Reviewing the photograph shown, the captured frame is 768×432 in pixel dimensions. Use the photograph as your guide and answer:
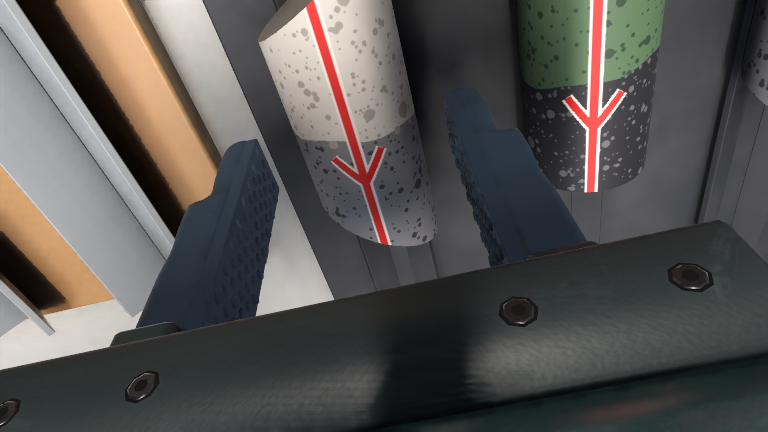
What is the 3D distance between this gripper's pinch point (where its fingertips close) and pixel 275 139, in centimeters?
5.6

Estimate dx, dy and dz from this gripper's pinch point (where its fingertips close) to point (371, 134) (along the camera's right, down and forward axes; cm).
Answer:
(0.5, -0.2, -0.2)

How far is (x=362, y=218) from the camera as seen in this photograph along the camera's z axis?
0.168 meters

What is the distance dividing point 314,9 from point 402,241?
8.5 cm

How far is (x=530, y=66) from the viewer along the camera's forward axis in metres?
0.154

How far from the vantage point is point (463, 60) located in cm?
18.0

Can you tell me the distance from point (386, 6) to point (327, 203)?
6.9 centimetres

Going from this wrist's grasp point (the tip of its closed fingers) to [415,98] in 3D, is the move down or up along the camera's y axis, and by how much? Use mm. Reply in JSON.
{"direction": "up", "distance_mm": 23}

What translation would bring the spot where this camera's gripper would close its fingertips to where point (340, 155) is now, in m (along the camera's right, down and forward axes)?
(-0.005, 0.004, 0.001)

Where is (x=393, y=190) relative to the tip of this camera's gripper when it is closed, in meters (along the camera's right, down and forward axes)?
(0.012, 0.014, 0.012)

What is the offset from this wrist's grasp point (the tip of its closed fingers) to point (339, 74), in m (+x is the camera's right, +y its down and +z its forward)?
(-0.004, -0.017, -0.015)

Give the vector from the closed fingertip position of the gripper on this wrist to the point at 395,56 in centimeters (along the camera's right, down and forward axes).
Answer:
(1.2, -2.5, -0.6)

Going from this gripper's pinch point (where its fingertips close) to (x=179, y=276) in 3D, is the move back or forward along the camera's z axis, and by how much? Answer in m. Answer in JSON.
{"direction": "back", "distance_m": 0.050}

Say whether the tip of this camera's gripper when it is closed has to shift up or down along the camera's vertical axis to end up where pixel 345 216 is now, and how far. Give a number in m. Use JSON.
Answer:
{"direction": "down", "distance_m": 0.023}

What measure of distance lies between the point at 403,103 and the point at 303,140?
0.034 meters

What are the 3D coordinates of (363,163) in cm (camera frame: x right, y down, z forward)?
(-0.7, -1.7, 15.4)

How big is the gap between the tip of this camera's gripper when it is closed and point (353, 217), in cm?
3.0

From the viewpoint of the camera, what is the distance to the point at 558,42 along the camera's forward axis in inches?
5.53

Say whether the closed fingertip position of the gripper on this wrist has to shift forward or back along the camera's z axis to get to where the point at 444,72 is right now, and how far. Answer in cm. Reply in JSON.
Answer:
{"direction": "forward", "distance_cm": 3.1}

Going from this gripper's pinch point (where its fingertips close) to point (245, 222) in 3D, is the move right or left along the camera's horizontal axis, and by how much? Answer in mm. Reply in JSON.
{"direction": "left", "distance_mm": 27}
